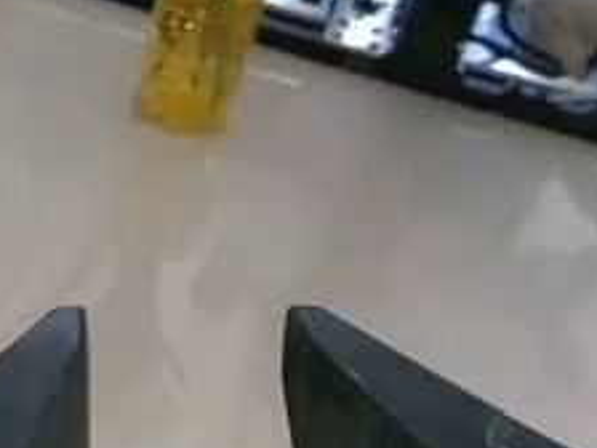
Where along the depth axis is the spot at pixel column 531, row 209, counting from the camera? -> 23.4 in
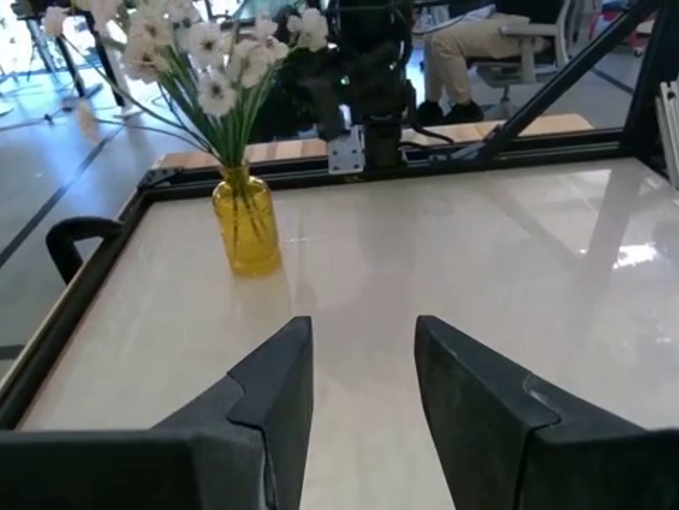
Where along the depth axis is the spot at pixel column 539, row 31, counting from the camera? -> 87.0 in
